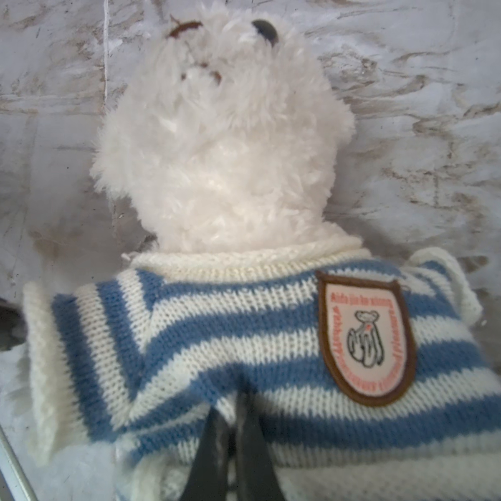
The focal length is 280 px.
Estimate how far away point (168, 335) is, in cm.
9.0
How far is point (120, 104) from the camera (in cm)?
11.3
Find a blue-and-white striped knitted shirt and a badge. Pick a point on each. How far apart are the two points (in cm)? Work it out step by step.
Blue-and-white striped knitted shirt: pixel (150, 347), depth ≈ 9.2 cm
Badge: pixel (364, 320), depth ≈ 8.8 cm
Difference across the image ≈ 6.9 cm
Depth difference = 9.2 - 8.8 = 0.4 cm
Straight-line distance = √(difference across the image² + depth difference²) = √(6.9² + 0.4²) = 6.9 cm
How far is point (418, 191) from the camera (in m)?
0.165
